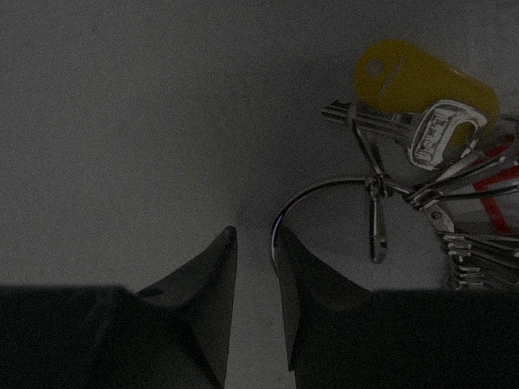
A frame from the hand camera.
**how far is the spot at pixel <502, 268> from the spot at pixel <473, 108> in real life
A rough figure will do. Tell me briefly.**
Best guess: 63 millimetres.

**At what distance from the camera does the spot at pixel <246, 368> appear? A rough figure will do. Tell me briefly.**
Close to 208 millimetres.

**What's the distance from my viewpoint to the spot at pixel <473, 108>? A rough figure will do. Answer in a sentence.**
The depth is 102 millimetres.

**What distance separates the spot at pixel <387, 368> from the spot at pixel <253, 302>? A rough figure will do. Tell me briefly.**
Around 153 millimetres.

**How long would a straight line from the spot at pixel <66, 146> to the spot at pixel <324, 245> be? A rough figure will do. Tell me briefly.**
Just about 150 millimetres.

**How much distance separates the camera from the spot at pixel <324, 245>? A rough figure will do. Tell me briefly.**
Looks like 146 millimetres.

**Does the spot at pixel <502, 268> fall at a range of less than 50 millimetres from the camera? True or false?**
false

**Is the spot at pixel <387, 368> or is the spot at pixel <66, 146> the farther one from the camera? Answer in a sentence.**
The spot at pixel <66, 146> is deeper.

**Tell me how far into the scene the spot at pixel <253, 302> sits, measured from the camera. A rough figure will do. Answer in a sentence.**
The depth is 178 millimetres.

